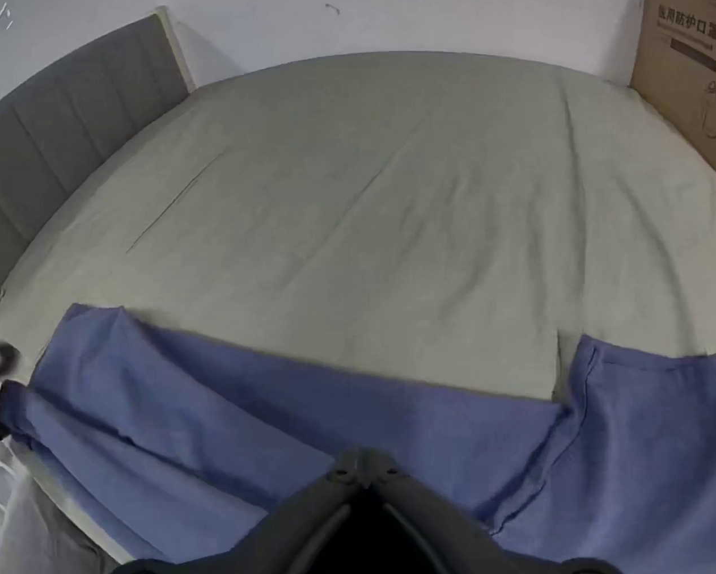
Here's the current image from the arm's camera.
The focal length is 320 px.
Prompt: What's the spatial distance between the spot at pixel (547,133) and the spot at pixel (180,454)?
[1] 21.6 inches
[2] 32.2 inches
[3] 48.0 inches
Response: 1

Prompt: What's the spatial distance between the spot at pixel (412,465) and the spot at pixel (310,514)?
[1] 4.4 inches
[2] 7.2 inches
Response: 1

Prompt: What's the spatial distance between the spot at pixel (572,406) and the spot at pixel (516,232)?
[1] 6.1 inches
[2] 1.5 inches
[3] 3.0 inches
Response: 1

